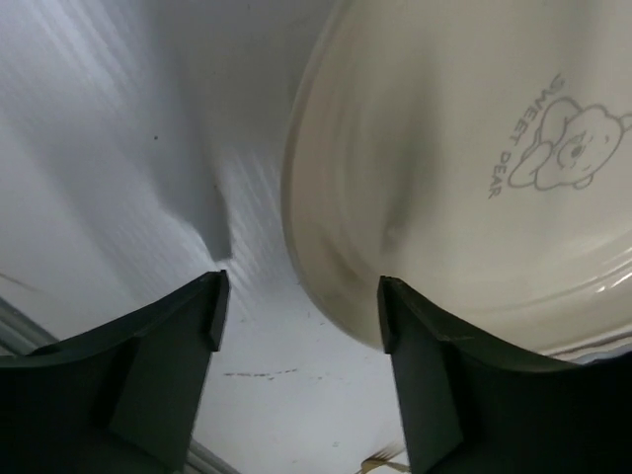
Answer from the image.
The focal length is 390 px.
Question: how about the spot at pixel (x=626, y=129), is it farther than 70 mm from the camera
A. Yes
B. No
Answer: A

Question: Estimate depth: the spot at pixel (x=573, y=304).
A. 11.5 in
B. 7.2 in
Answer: B

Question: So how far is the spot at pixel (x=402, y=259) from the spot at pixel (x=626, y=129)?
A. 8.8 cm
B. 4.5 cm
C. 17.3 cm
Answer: A

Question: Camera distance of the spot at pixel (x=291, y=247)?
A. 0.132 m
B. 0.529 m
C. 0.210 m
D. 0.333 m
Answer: A

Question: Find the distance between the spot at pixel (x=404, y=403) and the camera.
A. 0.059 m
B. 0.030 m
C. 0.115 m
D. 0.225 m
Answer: C

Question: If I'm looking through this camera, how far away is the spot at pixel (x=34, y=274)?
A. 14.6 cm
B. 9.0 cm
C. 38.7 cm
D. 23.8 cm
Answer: A

